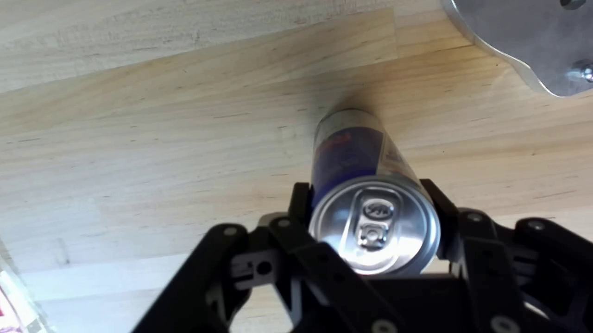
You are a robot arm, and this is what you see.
Is it the case that the can is closer to the camera than the spot at [75, 72]? True or false? true
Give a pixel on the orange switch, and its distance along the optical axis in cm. The camera can't see the orange switch from here.
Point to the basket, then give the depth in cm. I'd need a view that shows the basket, and this one doesn't.
